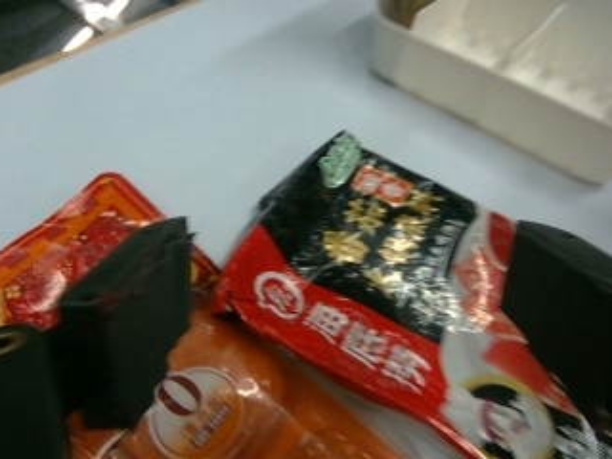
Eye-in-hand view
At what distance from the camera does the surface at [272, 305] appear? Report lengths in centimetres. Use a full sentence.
The distance between the lens and the surface at [272, 305] is 19 centimetres.
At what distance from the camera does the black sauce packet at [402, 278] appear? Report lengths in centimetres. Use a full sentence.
The distance between the lens and the black sauce packet at [402, 278] is 21 centimetres.
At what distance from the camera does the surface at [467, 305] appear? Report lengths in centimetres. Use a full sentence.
The distance between the lens and the surface at [467, 305] is 20 centimetres.
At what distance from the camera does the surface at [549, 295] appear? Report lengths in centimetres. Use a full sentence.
The distance between the lens and the surface at [549, 295] is 8 centimetres.
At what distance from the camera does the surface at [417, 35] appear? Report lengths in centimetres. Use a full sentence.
The distance between the lens and the surface at [417, 35] is 30 centimetres.
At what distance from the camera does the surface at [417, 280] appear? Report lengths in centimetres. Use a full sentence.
The distance between the lens and the surface at [417, 280] is 21 centimetres.
